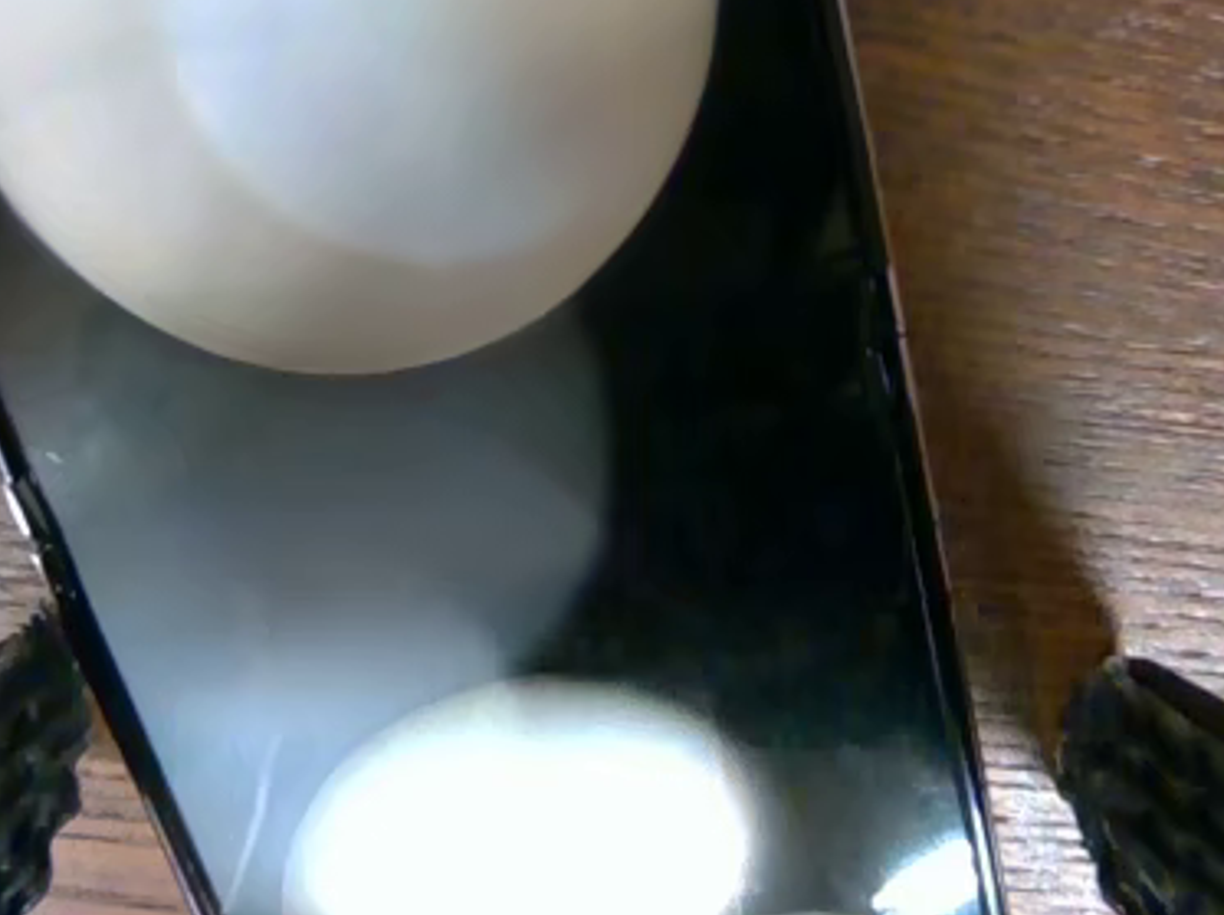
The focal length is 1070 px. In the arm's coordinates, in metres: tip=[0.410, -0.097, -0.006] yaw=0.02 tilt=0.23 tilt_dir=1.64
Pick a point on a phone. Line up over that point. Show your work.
Phone: pixel (506, 601)
Going straight down, the gripper lands at: (587, 706)
Offset right in the image ≈ -0.007 m
Offset up in the image ≈ 0.012 m
Image right, in the arm's axes = (cos(yaw), sin(yaw)) = (cos(0.02), sin(0.02)) = (1.000, 0.020)
Image up, in the arm's axes = (-sin(yaw), cos(yaw)) = (-0.020, 1.000)
Move = offset right × image right + offset up × image up = -0.007 × (1.000, 0.020) + 0.012 × (-0.020, 1.000) = (-0.007, 0.012) m
Target = tip + move = (0.410, -0.097) + (-0.007, 0.012) = (0.403, -0.085) m
Length of the move = √((-0.007)² + 0.012²) = 0.014 m
Already lined up (within 0.02 m)? 0.014 < 0.02, so yes
